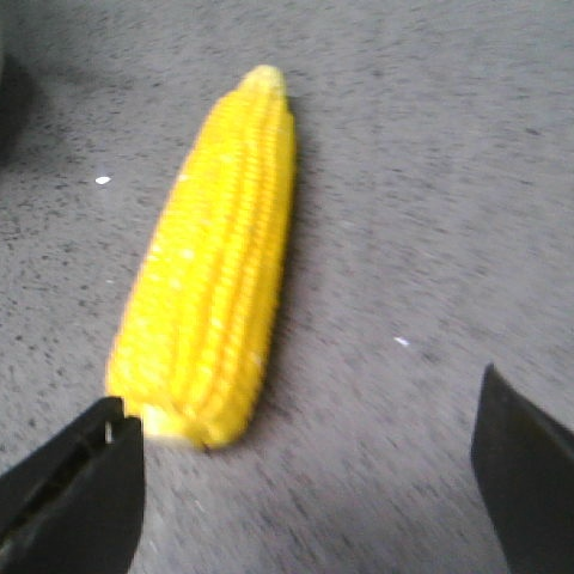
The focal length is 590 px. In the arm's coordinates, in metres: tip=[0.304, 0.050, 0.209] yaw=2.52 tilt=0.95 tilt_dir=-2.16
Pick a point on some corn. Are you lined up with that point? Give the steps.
Corn: at (189, 355)
Where the gripper would land if it went straight down: (326, 534)
Gap right in the image ≈ -0.040 m
Gap up in the image ≈ 0.045 m
Image right, in the arm's axes = (cos(yaw), sin(yaw)) = (cos(2.52), sin(2.52)) = (-0.813, 0.582)
Image up, in the arm's axes = (-sin(yaw), cos(yaw)) = (-0.582, -0.813)
Move = gap right × image right + gap up × image up = -0.040 × (-0.813, 0.582) + 0.045 × (-0.582, -0.813) = (0.006, -0.060) m
Goal = tip + move = (0.304, 0.050) + (0.006, -0.060) = (0.310, -0.010) m
Distance to move = √(0.006² + (-0.060)²) = 0.060 m
Lined up (within 0.02 m)? 0.060 ≥ 0.02, so no
